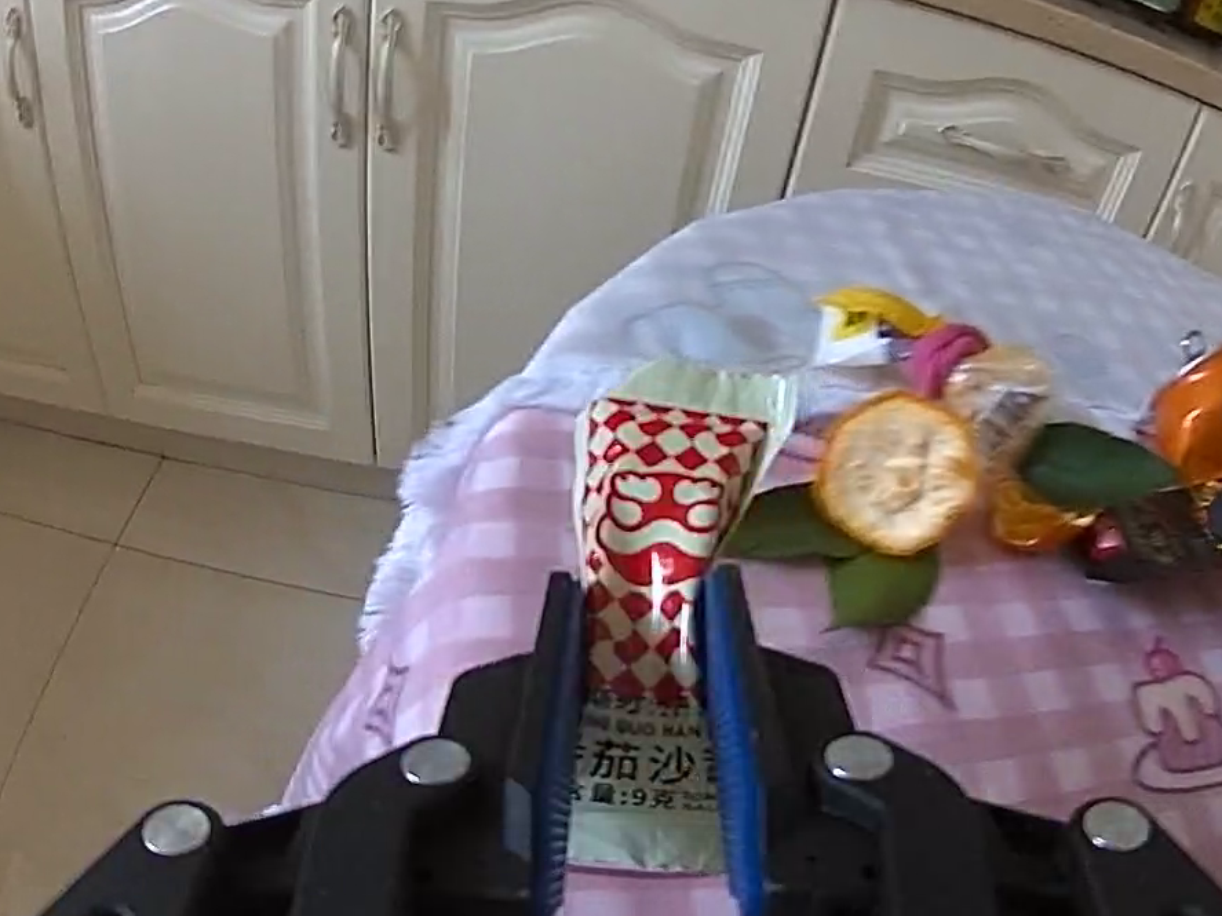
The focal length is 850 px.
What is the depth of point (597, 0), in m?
0.679
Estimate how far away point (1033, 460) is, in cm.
24.4
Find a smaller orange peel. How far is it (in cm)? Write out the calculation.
Pixel: (901, 466)
Edges: (874, 548), (924, 399)
Size in pixels = √((924 - 874)² + (548 - 399)²) = 157 px
Real size ≈ 4.4 cm
Depth = focal length · real size / size in pixels = 850 · 4.4 / 157 = 23.8 cm
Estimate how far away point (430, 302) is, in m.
0.887
